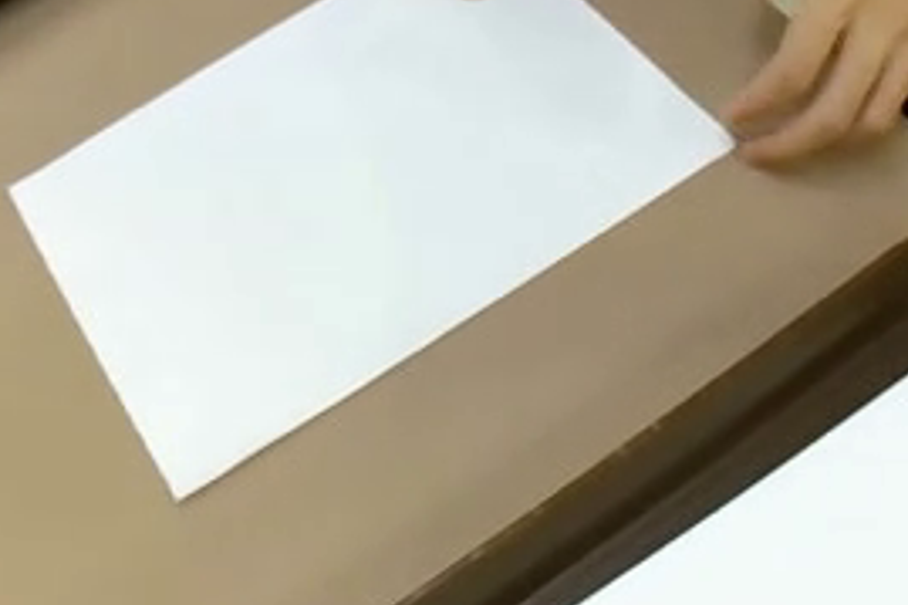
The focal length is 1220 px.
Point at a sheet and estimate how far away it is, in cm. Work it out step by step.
Pixel: (271, 231)
Endpoints: (93, 345), (605, 25)
Span in the image = √((605 - 93)² + (345 - 25)²) = 604 px
Real span ≈ 29.2 cm
Depth = focal length × real span / span in the image = 1220 × 29.2 / 604 = 59.0 cm
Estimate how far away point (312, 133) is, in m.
0.583
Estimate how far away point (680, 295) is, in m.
0.512
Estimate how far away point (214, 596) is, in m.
0.477
